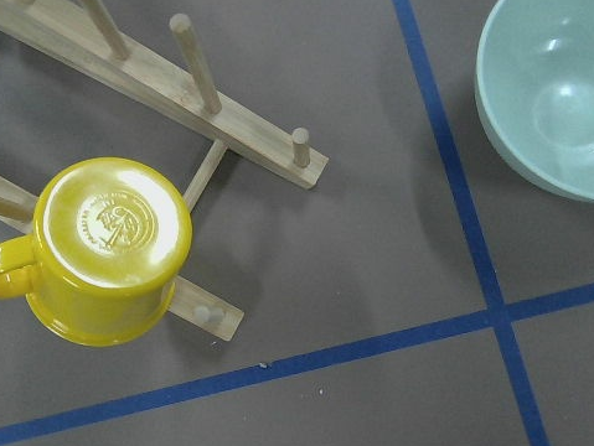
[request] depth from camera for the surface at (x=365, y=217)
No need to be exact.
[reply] 34 centimetres
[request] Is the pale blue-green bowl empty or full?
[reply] It looks empty
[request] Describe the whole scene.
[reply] A yellow mug hangs on a light wooden rack with pegs, on the left side of a grey surface. A pale blue-green bowl is partly in view at the upper right. Strips of blue tape cross on the surface.
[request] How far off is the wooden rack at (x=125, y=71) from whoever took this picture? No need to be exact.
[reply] 31 centimetres
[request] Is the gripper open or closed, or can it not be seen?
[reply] No gripper is visible
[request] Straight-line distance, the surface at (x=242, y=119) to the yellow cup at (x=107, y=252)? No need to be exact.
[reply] 12 centimetres
